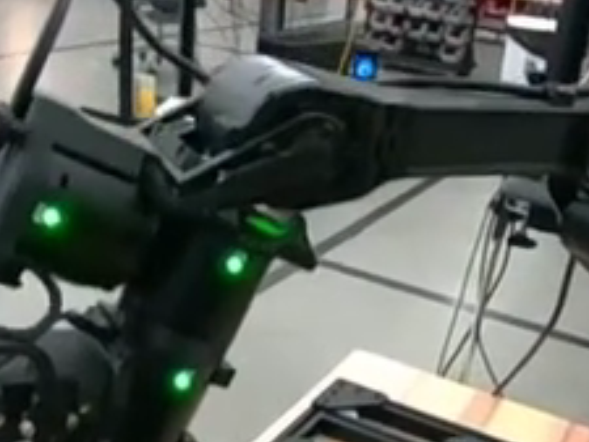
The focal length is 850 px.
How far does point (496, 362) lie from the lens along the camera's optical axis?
8.925 feet

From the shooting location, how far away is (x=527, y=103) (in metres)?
0.445

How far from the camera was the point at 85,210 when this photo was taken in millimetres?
341

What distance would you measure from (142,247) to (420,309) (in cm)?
277.0

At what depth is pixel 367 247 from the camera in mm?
3587

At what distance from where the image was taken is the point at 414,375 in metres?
0.947

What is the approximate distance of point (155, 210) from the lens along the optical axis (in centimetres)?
35.8

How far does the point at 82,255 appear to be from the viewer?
0.346 metres

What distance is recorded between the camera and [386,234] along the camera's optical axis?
12.251ft

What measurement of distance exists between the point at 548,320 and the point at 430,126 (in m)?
2.777

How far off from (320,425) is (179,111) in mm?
498

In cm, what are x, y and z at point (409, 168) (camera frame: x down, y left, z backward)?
(-2.3, -5.4, -40.4)

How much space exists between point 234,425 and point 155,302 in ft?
6.612

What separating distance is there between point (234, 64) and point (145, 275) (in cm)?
11.0

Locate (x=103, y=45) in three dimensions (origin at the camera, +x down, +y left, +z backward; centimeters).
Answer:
(-116.5, 128.9, -593.4)

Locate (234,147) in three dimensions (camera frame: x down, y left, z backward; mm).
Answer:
(-30, 25, -365)

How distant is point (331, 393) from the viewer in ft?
2.850
